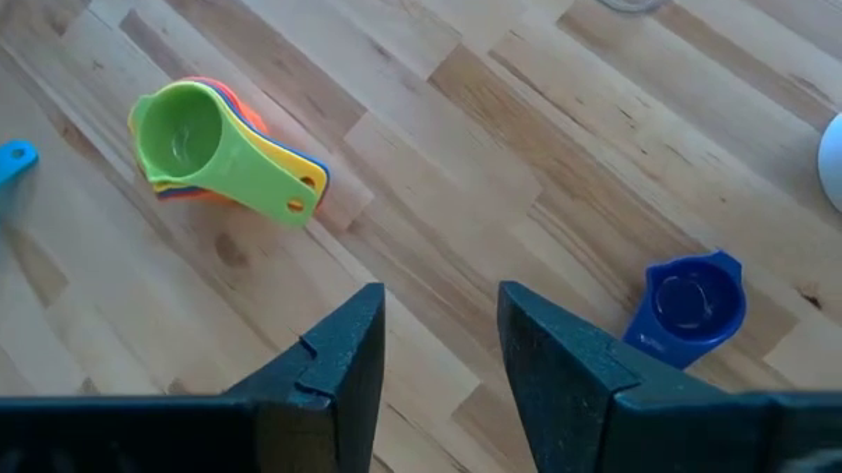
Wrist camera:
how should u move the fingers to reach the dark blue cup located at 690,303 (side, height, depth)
0.169 m right, 0.090 m down and 0.151 m forward in the gripper frame.
